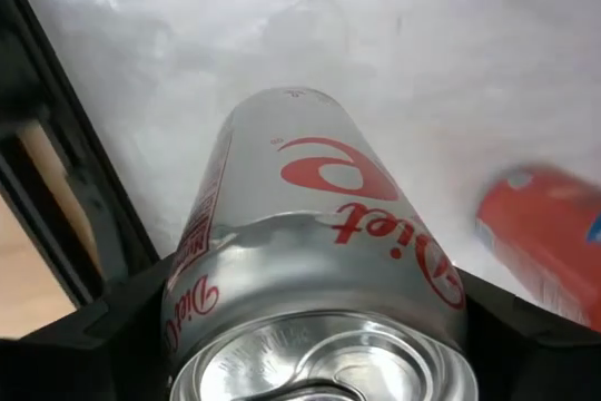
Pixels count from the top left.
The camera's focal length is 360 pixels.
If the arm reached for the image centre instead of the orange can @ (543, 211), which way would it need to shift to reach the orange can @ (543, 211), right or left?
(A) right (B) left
A
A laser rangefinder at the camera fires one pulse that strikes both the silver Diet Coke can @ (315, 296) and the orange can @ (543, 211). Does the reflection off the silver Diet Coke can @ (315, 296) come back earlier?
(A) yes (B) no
A
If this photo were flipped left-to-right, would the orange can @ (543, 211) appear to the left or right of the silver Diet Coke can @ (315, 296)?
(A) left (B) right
A
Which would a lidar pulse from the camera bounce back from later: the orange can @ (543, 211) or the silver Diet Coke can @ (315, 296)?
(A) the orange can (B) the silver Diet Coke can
A
